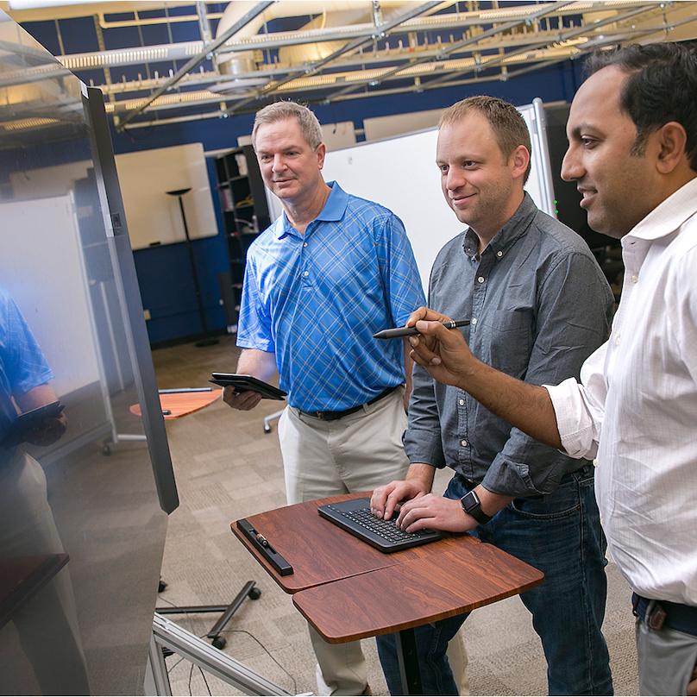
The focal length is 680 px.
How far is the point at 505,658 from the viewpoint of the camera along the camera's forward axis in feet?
7.18

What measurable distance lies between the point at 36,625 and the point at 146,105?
7891 mm

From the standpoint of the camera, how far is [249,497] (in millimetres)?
3861

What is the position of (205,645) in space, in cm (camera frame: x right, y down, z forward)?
(-30, 62, 142)

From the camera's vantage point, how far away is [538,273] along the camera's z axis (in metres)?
1.34

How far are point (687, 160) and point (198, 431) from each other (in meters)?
4.94

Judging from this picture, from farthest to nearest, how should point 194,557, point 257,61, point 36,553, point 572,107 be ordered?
point 257,61 > point 194,557 > point 572,107 > point 36,553

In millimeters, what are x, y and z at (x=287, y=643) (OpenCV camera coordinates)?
(-217, 1049, 2430)

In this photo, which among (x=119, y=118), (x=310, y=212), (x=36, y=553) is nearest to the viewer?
(x=36, y=553)

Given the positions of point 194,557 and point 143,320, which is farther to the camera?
point 194,557

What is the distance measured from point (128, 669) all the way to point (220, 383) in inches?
41.6

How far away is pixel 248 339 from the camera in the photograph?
7.13ft

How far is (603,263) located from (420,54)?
3392 millimetres

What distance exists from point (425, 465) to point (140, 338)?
776 mm

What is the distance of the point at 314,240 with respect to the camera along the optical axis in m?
2.03

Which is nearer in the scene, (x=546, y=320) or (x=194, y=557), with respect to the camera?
(x=546, y=320)

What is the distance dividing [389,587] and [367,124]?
10.2m

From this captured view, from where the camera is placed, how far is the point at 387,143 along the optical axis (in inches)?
178

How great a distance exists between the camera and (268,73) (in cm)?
658

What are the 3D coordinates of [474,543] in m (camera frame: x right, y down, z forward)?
(0.23, 0.35, 1.24)

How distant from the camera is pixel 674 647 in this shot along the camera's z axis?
908 mm

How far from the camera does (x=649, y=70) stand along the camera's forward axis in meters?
0.87

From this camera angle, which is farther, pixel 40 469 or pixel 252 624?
pixel 252 624
